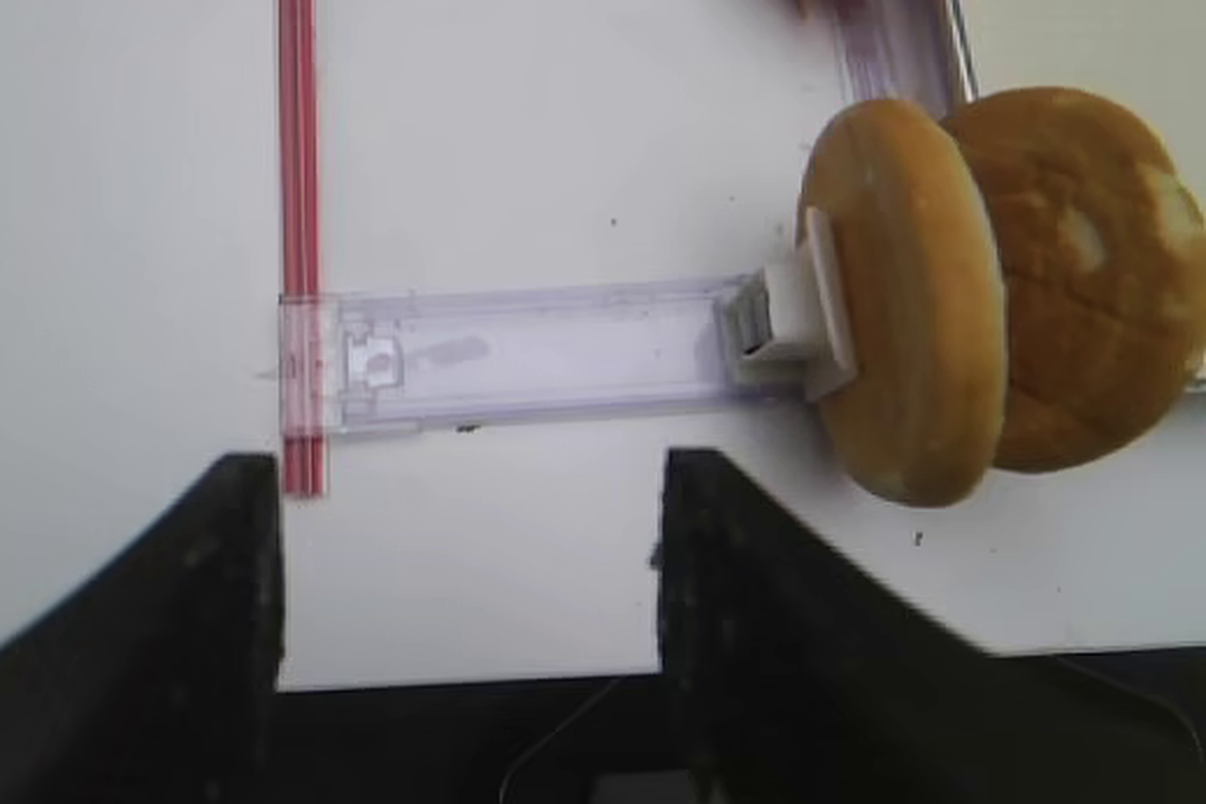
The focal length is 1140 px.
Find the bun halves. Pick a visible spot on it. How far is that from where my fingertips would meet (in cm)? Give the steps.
Where the fingertips would meet: at (475, 530), depth ≈ 12.1 cm
Bun halves: at (905, 300), depth ≈ 23.1 cm
Forward = object depth - fingertip depth = 23.1 - 12.1 = 11.0 cm
Right of the fingertips ≈ 8.8 cm
Down from the fingertips ≈ -2.1 cm
Distance = √(forward² + right² + down²) = √(11.0² + 8.8² + (-2.1)²) = 14.2 cm
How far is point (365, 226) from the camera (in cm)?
32.2
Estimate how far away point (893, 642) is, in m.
0.079
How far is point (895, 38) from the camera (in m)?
0.339
